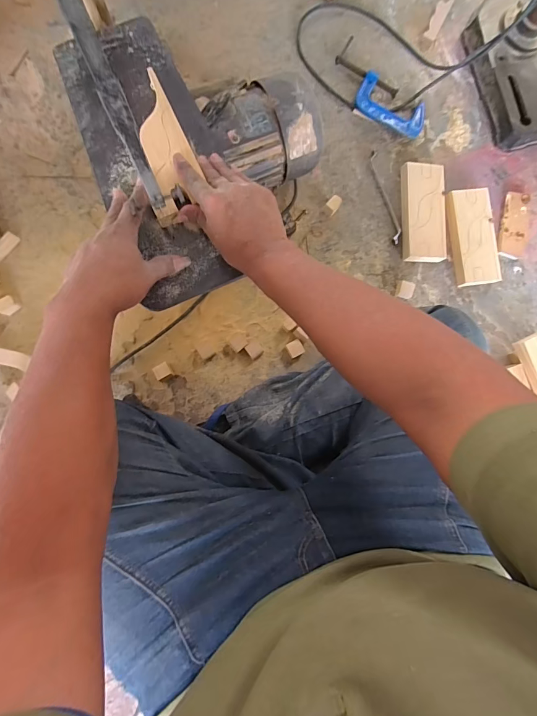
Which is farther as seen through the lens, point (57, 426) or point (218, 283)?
point (218, 283)

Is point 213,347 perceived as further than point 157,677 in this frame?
Yes

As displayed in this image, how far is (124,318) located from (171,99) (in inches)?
12.83

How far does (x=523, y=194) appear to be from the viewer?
2.316ft

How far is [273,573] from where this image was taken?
35.5 cm

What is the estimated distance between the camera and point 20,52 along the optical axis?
60.5 centimetres

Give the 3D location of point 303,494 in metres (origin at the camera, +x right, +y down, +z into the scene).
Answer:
(0.040, 0.157, 0.410)

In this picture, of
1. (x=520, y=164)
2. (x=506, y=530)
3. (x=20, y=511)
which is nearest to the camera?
(x=506, y=530)

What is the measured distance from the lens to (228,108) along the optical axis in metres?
0.492

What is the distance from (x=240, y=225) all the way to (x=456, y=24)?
0.732 m

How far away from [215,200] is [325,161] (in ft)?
1.245

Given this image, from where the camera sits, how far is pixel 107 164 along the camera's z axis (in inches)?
17.83

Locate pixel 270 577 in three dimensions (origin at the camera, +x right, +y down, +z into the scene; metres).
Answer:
(0.002, 0.216, 0.353)

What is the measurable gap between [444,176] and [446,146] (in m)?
0.079

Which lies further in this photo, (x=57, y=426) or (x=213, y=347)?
(x=213, y=347)

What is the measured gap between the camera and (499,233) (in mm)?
699

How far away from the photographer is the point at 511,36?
683mm

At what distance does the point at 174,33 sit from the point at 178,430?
703 mm

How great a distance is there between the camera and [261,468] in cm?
50.5

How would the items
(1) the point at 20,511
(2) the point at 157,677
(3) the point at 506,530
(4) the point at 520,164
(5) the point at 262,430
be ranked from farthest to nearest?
1. (4) the point at 520,164
2. (5) the point at 262,430
3. (2) the point at 157,677
4. (1) the point at 20,511
5. (3) the point at 506,530

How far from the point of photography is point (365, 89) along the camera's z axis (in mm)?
667

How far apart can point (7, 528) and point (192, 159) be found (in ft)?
1.365

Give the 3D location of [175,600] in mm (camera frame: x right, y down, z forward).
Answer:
(-90, 234, 345)
